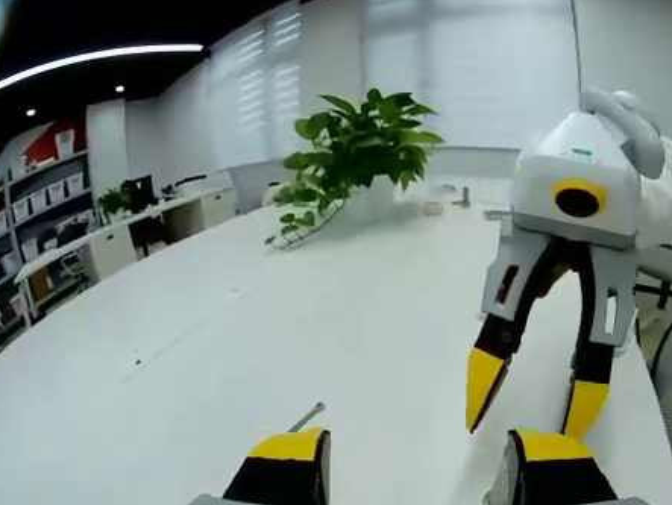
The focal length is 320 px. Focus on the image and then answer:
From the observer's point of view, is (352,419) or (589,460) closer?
(589,460)

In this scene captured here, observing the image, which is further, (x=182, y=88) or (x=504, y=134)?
(x=182, y=88)

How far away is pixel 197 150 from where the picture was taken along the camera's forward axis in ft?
14.084

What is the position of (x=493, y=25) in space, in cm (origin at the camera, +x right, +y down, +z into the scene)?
(103.5, -180.3, 178.1)

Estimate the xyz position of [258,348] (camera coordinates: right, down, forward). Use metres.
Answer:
(-0.097, 0.111, 0.369)

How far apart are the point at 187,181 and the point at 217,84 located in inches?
54.13

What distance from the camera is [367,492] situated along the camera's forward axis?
17.4cm

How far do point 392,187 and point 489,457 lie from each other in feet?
2.370

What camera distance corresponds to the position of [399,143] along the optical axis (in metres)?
0.753

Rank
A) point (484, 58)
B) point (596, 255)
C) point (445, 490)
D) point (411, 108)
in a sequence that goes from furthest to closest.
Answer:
point (484, 58)
point (411, 108)
point (445, 490)
point (596, 255)

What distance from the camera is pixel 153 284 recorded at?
663mm

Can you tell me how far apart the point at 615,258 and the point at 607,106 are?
88mm

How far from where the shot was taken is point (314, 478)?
0.072 metres

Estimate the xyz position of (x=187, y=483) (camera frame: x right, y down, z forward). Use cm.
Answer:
(-13.6, 17.5, 19.2)

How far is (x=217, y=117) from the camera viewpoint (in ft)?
12.725

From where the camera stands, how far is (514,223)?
171mm

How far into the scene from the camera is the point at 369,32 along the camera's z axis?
238.3 cm

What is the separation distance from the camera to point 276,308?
460mm

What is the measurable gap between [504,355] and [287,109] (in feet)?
11.251

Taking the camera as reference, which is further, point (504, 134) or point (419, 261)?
point (504, 134)

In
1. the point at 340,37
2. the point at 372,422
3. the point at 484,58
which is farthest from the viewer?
the point at 340,37

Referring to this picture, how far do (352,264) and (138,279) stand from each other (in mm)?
568

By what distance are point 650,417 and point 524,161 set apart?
256 millimetres
